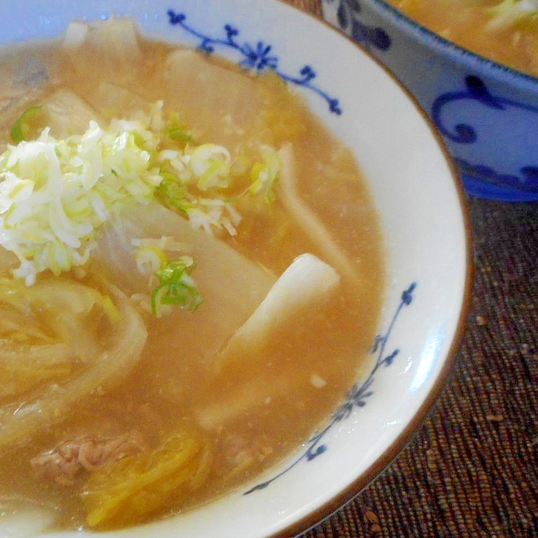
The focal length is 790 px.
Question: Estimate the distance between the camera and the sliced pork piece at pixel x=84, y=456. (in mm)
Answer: Approximately 195 millimeters

